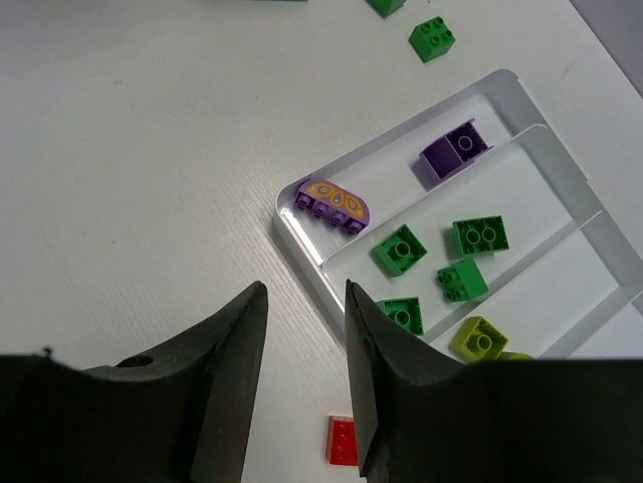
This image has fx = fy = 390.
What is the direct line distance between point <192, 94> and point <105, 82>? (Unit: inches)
The distance is about 2.9 in.

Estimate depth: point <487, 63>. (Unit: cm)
About 42.1 cm.

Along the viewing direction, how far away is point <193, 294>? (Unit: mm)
About 320 mm.

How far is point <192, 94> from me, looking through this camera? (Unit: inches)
Its depth is about 14.0 in.

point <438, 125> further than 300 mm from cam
Yes.

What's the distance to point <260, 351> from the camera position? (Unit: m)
Depth: 0.139 m.

